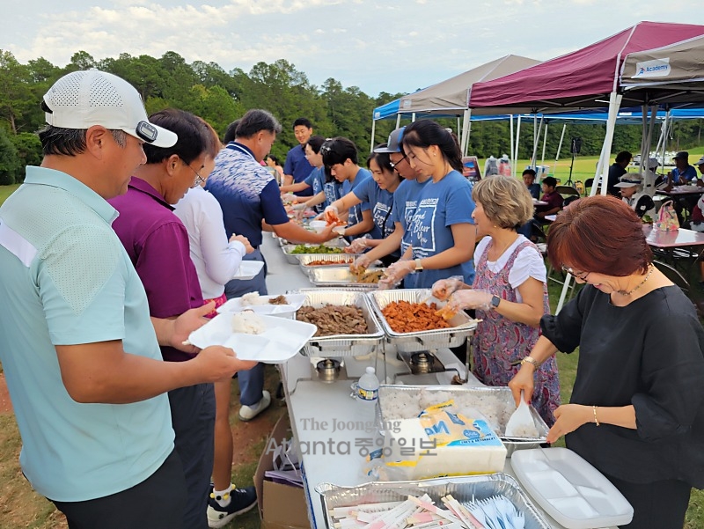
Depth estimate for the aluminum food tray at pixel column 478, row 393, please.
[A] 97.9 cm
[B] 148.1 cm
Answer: [B] 148.1 cm
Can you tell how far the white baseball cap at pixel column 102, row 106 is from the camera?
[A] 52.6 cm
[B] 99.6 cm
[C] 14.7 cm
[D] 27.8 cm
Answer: [B] 99.6 cm
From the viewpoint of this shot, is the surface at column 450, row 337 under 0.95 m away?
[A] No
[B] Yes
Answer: [A] No
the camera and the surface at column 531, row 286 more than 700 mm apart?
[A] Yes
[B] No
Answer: [A] Yes
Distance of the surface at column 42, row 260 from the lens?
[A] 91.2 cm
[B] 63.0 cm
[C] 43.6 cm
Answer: [A] 91.2 cm
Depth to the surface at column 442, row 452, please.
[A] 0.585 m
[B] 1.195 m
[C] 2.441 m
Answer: [B] 1.195 m
